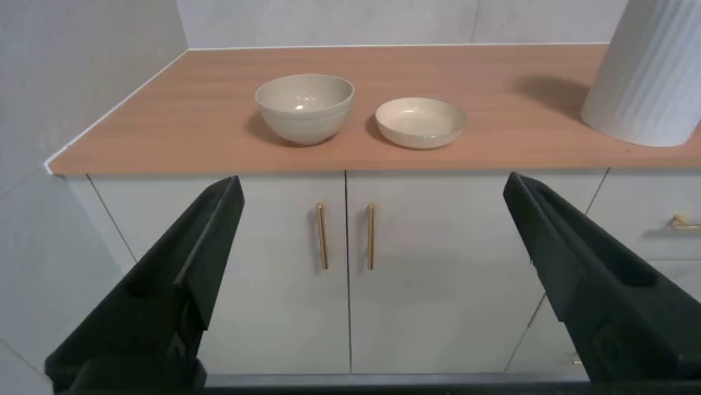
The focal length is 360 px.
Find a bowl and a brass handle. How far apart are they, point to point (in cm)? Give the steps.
Bowl: pixel (305, 100), depth ≈ 57.5 cm
Brass handle: pixel (320, 204), depth ≈ 55.2 cm
Gap in the image plane ≈ 17.0 cm
Depth gap = 57.5 − 55.2 = 2.3 cm
Straight-line distance = √(gap in the image plane² + depth gap²) = √(17.0² + 2.3²) = 17.2 cm
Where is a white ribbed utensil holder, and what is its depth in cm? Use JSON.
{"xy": [641, 108], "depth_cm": 50.6}
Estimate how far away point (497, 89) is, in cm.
71.9
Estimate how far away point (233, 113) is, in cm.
62.6
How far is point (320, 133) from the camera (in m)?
0.492
